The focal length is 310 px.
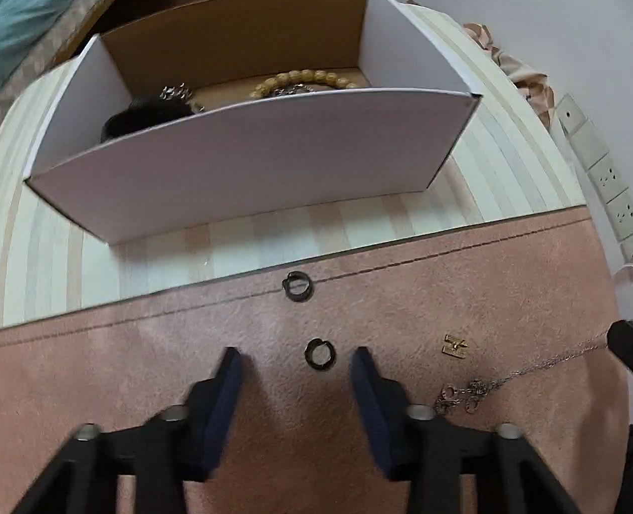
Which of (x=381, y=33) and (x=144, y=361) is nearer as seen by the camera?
(x=144, y=361)

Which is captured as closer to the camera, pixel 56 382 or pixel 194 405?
pixel 194 405

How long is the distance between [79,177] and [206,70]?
129mm

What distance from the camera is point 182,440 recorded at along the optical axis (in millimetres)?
64

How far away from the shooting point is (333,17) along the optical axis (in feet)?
0.50

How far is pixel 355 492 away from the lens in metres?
0.10

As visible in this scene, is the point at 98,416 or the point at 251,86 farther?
the point at 251,86

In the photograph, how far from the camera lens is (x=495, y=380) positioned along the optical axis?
0.12 m

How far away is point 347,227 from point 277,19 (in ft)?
0.46

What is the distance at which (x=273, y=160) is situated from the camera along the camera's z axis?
112 millimetres

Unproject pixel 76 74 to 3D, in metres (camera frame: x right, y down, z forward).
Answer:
(-0.120, -0.097, 0.100)

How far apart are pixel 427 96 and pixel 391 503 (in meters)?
0.17

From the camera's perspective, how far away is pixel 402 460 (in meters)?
0.06

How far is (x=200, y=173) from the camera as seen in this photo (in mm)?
108

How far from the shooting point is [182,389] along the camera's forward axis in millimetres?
117

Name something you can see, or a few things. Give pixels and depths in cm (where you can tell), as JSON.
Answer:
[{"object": "dark ring", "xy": [320, 351]}, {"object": "pink mat", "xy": [43, 384], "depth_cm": 10.9}]

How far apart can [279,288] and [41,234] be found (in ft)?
0.54

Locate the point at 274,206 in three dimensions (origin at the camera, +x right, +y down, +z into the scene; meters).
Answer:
(-0.020, -0.024, 0.145)
